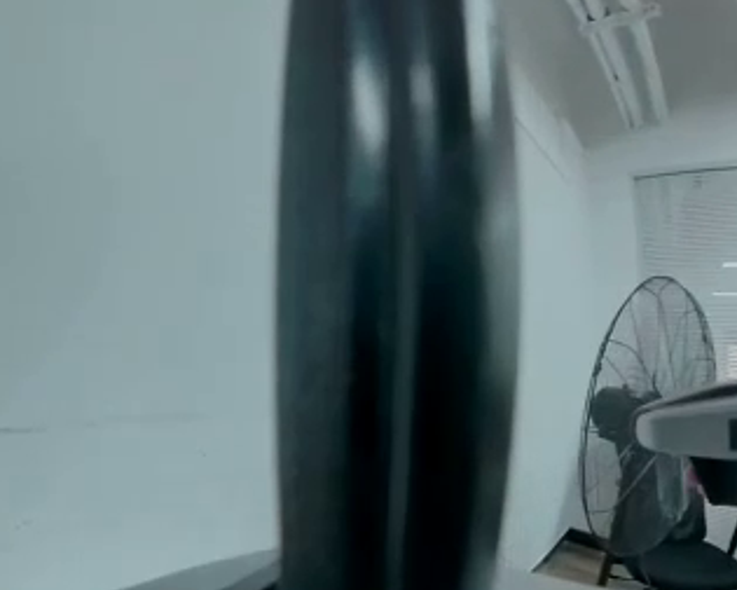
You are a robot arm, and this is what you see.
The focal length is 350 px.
* **greater camera distance (point (569, 94), point (555, 340)):** point (569, 94)
* **point (565, 106) distance from viewpoint:** 2.09 metres
* **point (78, 284) distance from lens:** 0.39 metres
* **distance camera to point (604, 186):** 2.23 metres
* **far object point (539, 134) vs point (31, 448):** point (539, 134)
* **point (78, 284) to point (555, 340) dist:** 1.73 metres
